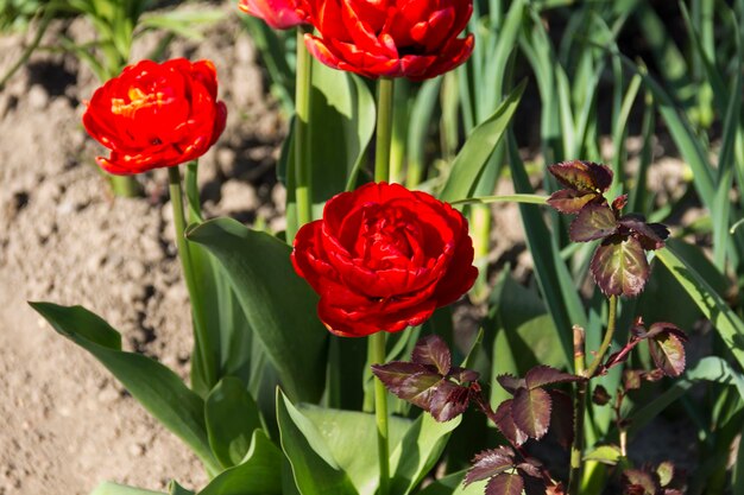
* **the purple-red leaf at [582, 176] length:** 0.028 metres
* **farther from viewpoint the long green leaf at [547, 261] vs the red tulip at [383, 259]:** the long green leaf
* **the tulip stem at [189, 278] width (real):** 0.005 metres
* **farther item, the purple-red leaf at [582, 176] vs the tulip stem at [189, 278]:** the tulip stem
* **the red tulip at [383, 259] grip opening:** 0.074 metres
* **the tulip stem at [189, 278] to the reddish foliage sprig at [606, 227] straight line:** 0.242 metres
